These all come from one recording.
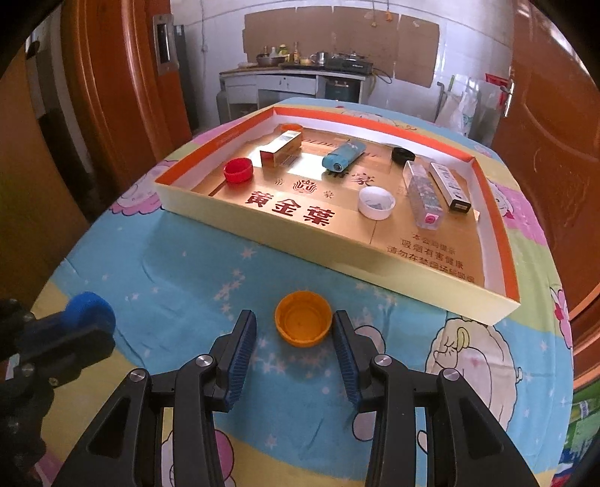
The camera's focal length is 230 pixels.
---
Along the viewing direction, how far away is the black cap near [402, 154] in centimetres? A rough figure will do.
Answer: 24cm from the camera.
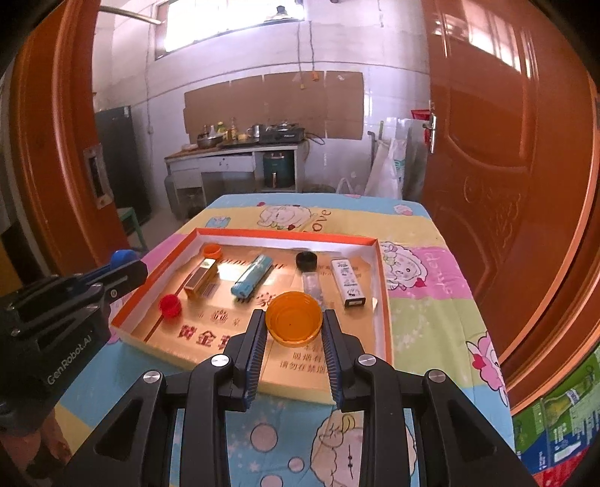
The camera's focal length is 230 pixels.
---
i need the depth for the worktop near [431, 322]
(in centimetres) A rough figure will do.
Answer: Around 23cm.
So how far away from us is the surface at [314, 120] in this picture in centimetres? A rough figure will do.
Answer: Approximately 182cm.
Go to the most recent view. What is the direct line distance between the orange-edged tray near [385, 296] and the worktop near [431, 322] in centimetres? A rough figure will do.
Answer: About 7cm, straight-line.
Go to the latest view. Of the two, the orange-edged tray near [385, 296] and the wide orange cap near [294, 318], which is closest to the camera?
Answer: That's the wide orange cap.
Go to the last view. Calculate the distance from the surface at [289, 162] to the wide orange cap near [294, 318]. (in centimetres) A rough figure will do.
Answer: ~174cm
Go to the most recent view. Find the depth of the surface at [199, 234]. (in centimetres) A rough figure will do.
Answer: It's roughly 38cm from the lens.
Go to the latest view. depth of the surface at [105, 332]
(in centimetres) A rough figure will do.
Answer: That's 8cm.
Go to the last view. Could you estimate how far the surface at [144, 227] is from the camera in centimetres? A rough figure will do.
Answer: I'd estimate 225cm.
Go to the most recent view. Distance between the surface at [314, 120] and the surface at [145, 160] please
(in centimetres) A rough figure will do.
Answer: Best guess: 209cm.
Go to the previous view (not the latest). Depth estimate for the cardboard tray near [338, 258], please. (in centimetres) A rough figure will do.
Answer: The depth is 14cm.
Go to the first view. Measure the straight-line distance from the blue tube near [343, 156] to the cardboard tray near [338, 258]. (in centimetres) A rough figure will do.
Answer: They're about 13cm apart.
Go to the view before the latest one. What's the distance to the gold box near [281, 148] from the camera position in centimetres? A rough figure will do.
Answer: It's about 22cm away.
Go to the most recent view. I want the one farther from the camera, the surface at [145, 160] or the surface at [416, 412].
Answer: It's the surface at [145, 160].
